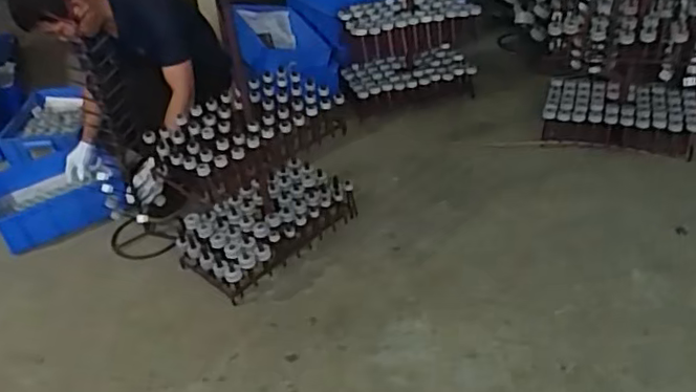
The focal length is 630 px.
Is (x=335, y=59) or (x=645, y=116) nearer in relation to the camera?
(x=645, y=116)

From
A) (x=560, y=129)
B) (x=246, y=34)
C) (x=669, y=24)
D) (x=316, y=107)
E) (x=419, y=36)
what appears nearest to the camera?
(x=316, y=107)

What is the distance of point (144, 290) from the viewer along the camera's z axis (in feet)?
5.712

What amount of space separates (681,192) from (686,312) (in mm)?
418

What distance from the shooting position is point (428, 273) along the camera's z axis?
173.6 cm

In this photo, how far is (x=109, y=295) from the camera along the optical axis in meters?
1.737

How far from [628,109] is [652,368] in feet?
2.836

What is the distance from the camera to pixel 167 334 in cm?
166.5

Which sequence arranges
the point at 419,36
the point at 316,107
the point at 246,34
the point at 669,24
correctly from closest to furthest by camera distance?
the point at 316,107 < the point at 669,24 < the point at 419,36 < the point at 246,34

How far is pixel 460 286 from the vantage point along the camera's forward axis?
5.508 feet

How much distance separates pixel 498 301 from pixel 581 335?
22.4 cm

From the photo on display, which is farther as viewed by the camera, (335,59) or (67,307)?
(335,59)

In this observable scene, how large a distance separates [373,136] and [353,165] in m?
0.185

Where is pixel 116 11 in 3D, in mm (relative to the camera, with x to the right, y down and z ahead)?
(-681, -546, 1865)

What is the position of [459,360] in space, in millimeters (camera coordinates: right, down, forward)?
(268, 394, 1497)

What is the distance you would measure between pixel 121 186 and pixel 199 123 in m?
0.407

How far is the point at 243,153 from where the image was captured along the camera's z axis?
1.524m

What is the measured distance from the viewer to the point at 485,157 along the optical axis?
2.059 metres

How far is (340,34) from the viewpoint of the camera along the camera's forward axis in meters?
2.382

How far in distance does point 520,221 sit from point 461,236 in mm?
180

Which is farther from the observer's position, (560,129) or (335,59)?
(335,59)

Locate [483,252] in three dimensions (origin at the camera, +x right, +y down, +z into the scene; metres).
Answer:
(0.386, 0.160, 1.773)

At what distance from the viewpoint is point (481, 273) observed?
67.42 inches
